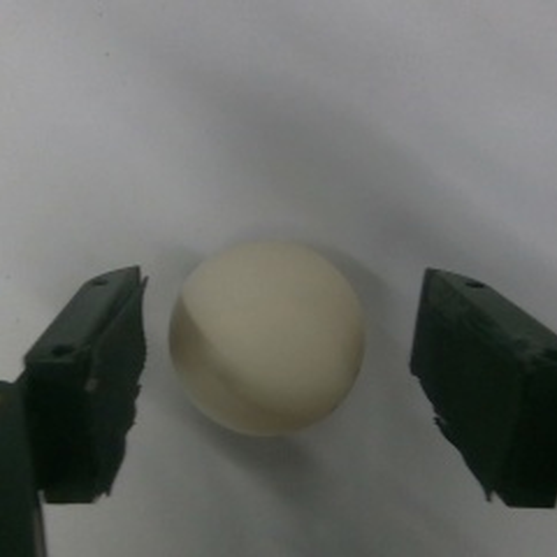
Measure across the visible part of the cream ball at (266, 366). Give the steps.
Actual size ~ 3.7 cm
Opposite edges: (266, 242), (266, 435)
Size in the image = 435 - 242 = 193 px
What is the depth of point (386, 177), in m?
0.127
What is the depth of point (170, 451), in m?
0.123
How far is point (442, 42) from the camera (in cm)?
12.9
